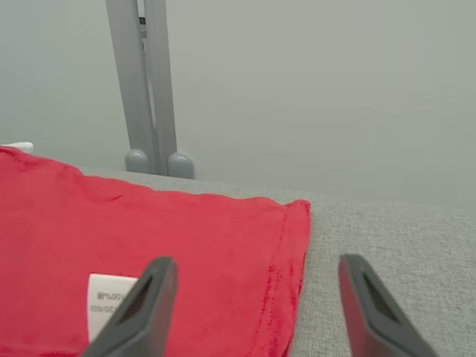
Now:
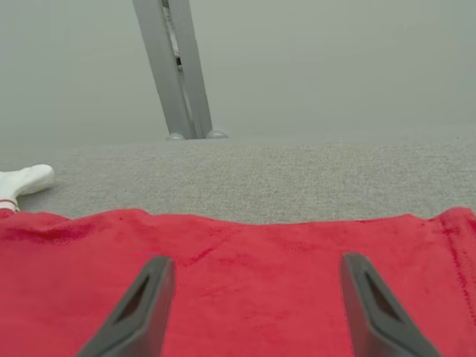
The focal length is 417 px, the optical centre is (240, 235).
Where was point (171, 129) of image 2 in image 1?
[132, 145]
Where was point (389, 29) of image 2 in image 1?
[368, 82]
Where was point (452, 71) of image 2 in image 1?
[425, 134]
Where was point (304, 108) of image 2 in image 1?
[273, 146]
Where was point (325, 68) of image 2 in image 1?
[299, 110]
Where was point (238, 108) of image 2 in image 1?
[205, 135]
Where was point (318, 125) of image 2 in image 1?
[285, 165]
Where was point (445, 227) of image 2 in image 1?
hidden
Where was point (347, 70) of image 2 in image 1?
[320, 116]
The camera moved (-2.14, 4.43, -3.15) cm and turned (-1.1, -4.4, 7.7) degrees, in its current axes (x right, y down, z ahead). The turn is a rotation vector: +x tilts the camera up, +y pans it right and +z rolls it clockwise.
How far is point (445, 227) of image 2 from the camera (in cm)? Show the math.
Match in image 1: hidden, so can't triangulate
Estimated depth ≈ 21.0 cm
